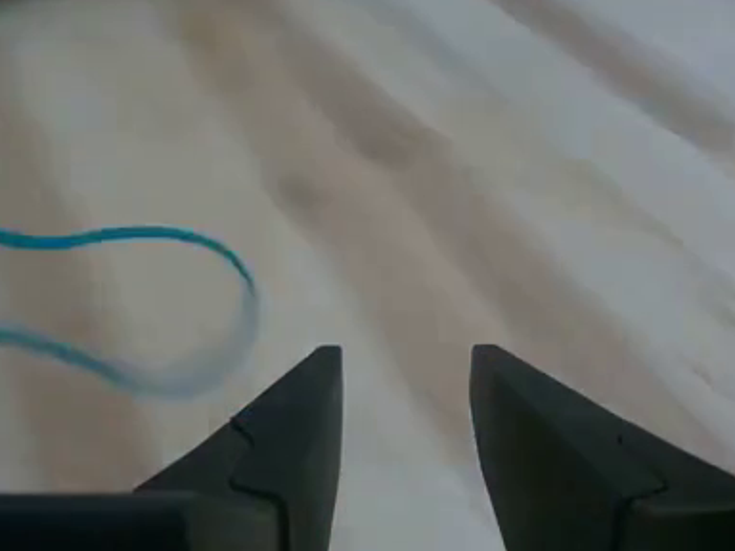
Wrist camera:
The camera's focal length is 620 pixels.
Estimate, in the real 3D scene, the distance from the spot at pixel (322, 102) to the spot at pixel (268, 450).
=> about 270 millimetres
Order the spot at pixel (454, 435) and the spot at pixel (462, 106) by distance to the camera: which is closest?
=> the spot at pixel (454, 435)
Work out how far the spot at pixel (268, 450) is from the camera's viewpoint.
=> about 68 millimetres
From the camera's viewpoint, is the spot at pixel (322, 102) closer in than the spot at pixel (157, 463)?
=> no
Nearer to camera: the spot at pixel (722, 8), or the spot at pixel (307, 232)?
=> the spot at pixel (307, 232)
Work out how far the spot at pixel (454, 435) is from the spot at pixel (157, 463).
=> about 103 millimetres
